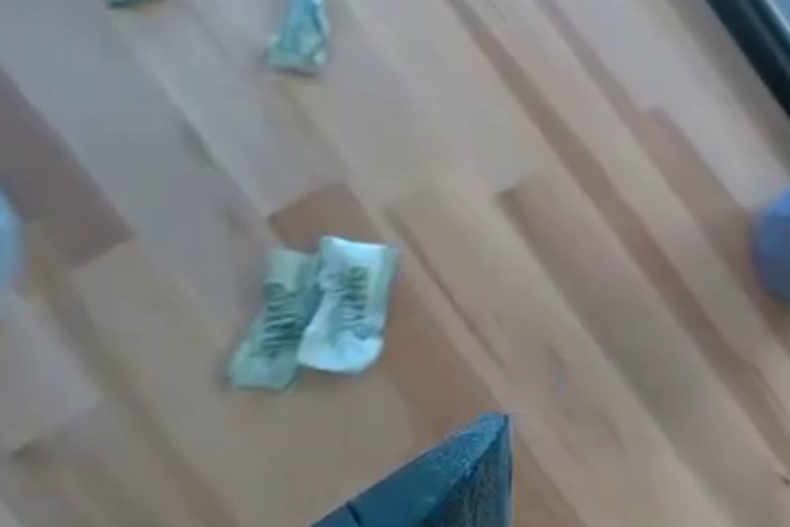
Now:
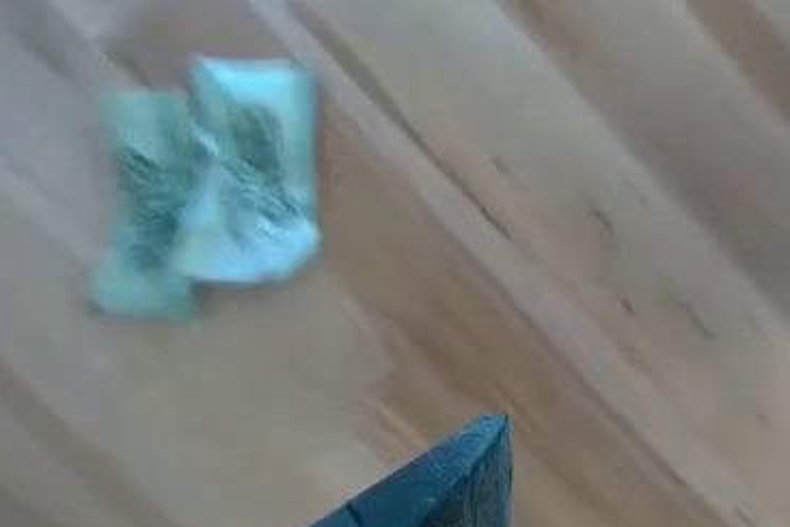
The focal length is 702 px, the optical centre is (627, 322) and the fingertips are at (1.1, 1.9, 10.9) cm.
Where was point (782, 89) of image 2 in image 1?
[671, 293]
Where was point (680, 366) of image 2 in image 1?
[599, 457]
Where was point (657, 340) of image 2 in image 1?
[585, 437]
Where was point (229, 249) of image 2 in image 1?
[327, 350]
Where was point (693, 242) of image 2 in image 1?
[611, 378]
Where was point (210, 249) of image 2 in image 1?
[315, 348]
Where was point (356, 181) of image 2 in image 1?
[408, 318]
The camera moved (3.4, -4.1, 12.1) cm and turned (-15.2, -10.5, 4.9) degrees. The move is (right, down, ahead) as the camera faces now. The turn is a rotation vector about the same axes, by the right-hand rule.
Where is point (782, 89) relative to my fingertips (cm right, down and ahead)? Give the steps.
Match in image 1: (671, 293)
Lens distortion: small, but there's too little parallax to triangulate reliably
Depth by eye ~ 22.3 cm
Right of the camera = (x - centre x) * depth / focal length = (782 - 627) * 22.3 / 702 = 4.9 cm
Down from the camera = (y - centre y) * depth / focal length = (89 - 322) * 22.3 / 702 = -7.4 cm
From the fingertips = (right, down, depth) - fingertips = (4.9, -7.4, 22.3) - (1.1, 1.9, 10.9) = (3.8, -9.3, 11.4) cm
Is that point where the fingertips would close? no
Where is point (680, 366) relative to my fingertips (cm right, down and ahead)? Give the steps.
Match in image 1: (599, 457)
Lens distortion: small
Corrected for the turn = (599, 457) rotated by (15.2, 10.5, -4.9) degrees = (732, 265)
Disparity in y = 265 - 366 = -101 px
Pixels from centre = 265 - 322 = -57 px
Depth = (focal length * move down - pixels from centre * move ahead) / disparity = (702 * (-4.1) - (-57) * 12.1) / (-101) = (-2878.2 - (-689.7)) / (-101) = -2188.5 / (-101) = 21.7 cm
Right of the camera = (x - centre x) * depth / focal length = (680 - 627) * 21.7 / 702 = 1.6 cm
Down from the camera = (y - centre y) * depth / focal length = (366 - 322) * 21.7 / 702 = 1.4 cm
From the fingertips = (right, down, depth) - fingertips = (1.6, 1.4, 21.7) - (1.1, 1.9, 10.9) = (0.5, -0.5, 10.8) cm
Is that point where the fingertips would close? no
